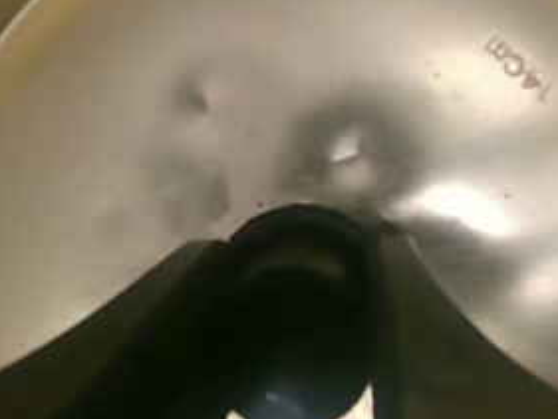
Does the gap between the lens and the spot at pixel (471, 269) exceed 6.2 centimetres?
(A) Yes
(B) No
(A)
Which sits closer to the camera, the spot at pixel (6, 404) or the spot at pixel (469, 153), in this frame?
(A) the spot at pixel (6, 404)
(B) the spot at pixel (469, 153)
(A)
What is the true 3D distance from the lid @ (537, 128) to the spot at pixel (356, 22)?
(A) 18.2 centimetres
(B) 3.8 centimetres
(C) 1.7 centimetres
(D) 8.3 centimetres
(B)
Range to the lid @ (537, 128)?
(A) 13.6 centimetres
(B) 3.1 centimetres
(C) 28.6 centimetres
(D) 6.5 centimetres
(A)
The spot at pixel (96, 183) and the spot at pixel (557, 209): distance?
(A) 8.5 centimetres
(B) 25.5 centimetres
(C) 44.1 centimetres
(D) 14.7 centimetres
(A)
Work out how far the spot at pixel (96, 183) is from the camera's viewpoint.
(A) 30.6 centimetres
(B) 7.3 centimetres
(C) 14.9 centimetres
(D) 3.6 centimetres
(C)
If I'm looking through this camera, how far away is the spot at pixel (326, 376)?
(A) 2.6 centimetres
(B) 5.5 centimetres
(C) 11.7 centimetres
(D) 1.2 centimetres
(C)
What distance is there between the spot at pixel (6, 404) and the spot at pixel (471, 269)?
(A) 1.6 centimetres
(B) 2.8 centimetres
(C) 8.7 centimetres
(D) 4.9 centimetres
(C)
